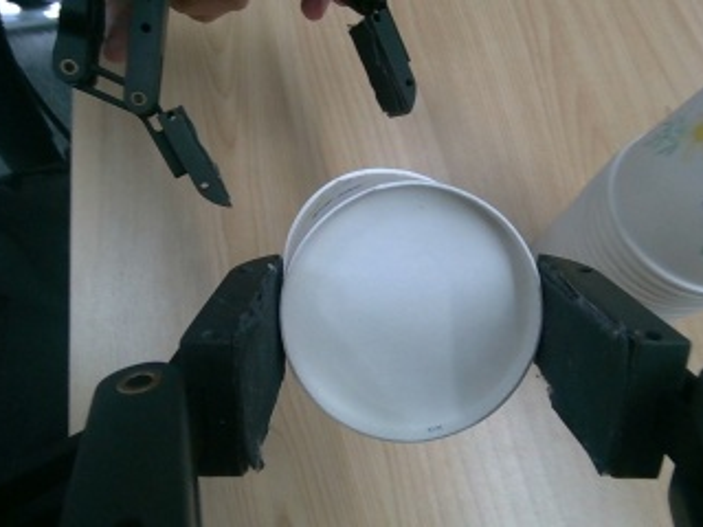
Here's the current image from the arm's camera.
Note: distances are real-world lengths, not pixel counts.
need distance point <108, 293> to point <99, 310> Around 0.011 m.
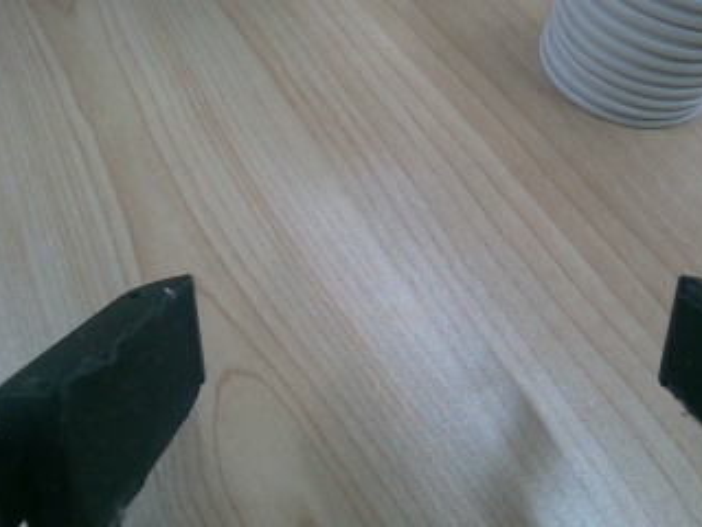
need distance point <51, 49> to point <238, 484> Around 0.177 m.
